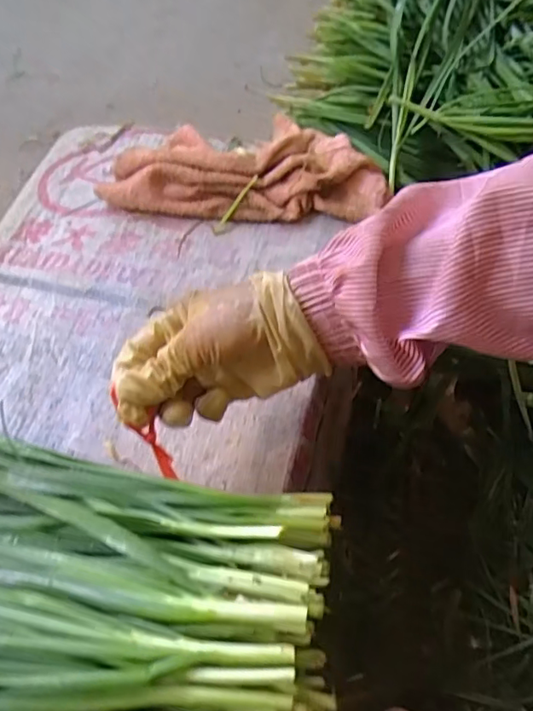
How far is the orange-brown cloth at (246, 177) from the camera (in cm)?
51.5
